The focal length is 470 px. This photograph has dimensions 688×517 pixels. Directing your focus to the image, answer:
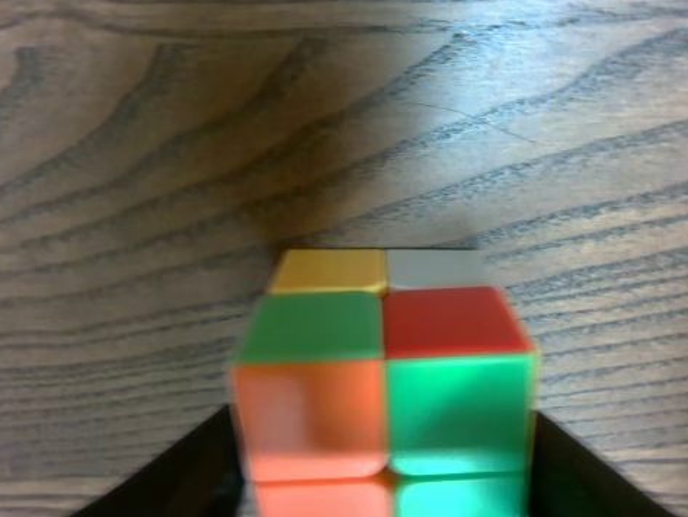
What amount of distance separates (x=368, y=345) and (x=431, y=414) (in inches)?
0.60

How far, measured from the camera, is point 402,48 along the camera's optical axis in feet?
0.337

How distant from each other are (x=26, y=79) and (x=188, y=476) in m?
0.095

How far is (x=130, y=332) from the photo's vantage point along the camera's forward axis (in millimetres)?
132

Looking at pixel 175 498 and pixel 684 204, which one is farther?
pixel 684 204

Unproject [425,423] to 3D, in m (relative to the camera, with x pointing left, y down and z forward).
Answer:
(-0.013, 0.027, 0.076)

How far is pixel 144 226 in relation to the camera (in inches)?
4.77

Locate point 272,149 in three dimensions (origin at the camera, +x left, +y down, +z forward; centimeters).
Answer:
(1.6, -2.6, 11.3)

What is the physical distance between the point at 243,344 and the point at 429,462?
3.7cm

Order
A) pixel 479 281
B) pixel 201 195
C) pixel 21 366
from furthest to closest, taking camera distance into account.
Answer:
pixel 21 366 → pixel 201 195 → pixel 479 281

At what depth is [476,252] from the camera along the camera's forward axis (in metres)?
0.117

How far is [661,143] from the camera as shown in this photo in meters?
0.106

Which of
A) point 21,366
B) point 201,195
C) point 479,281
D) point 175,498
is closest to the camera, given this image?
point 175,498

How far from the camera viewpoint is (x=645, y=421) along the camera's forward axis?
135 mm

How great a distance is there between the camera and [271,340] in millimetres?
80

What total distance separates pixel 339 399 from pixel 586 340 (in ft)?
0.278

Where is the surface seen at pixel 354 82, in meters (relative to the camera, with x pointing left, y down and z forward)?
(-0.002, -0.039, 0.106)

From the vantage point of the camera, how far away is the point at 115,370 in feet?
0.450

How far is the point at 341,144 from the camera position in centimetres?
11.1

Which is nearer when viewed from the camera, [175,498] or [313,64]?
[175,498]

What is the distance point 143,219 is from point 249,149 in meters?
0.032

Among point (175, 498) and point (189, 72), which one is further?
point (189, 72)
